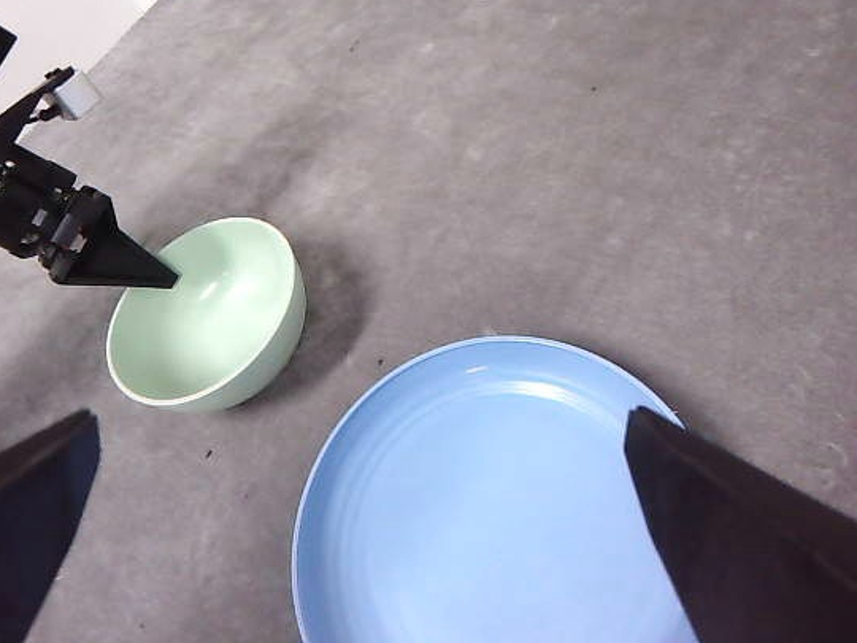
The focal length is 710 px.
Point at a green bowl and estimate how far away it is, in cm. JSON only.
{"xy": [192, 348], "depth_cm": 50.1}
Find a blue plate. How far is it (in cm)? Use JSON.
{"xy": [470, 515], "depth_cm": 35.7}
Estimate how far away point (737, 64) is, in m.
0.46
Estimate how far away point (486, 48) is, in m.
0.57
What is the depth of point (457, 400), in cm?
39.1
